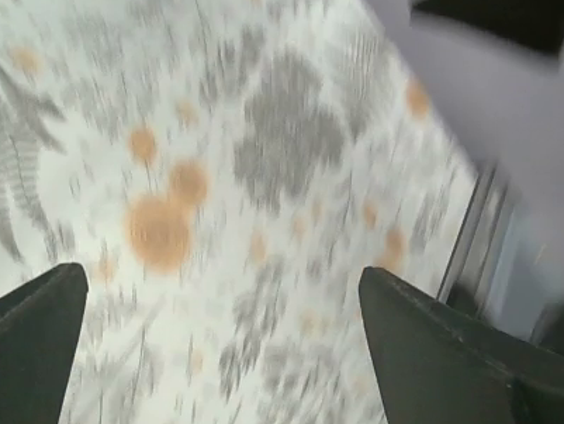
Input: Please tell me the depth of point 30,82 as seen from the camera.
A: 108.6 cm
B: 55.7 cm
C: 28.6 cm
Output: C
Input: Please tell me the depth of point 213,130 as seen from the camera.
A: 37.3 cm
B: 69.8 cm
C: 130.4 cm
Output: A
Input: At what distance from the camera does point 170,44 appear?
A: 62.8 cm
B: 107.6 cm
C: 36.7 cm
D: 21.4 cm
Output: C
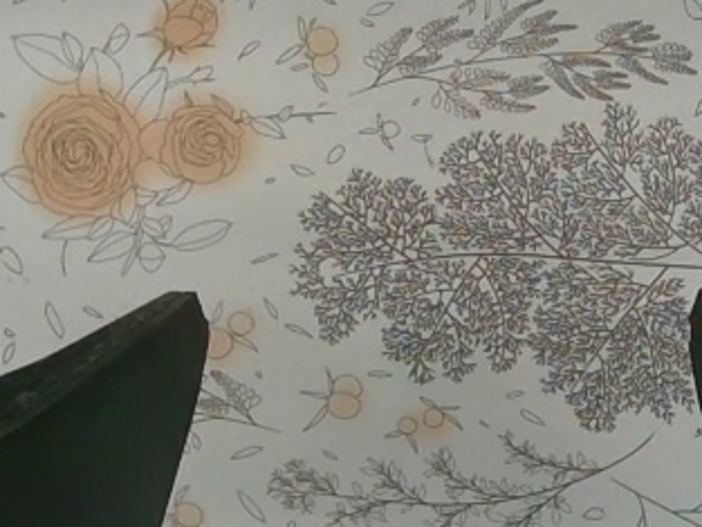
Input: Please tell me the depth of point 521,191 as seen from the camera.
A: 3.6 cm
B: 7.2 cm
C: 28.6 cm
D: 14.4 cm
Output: C
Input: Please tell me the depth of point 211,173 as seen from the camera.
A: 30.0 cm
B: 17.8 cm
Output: A
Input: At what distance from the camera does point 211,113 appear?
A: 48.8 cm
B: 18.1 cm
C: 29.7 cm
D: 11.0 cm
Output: C
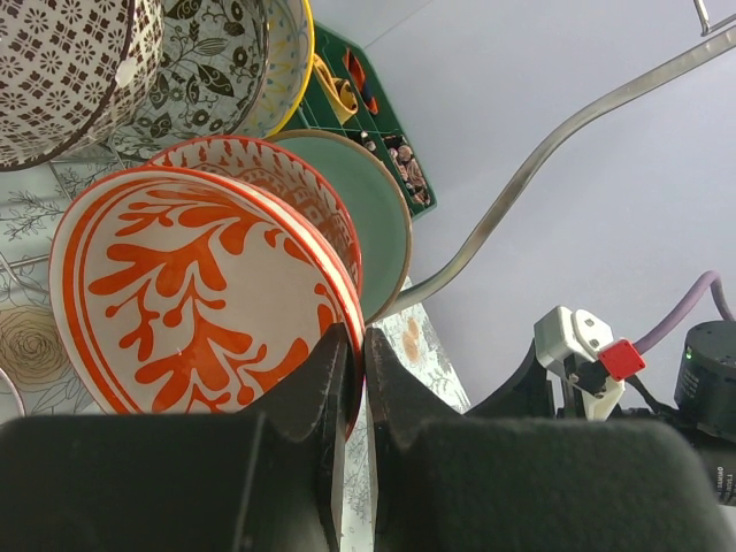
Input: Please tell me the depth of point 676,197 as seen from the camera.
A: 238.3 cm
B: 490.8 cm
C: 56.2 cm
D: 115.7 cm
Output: C
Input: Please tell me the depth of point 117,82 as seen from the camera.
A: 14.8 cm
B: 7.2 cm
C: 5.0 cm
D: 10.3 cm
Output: A
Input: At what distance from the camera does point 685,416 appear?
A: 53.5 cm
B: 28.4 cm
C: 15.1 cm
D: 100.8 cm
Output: B
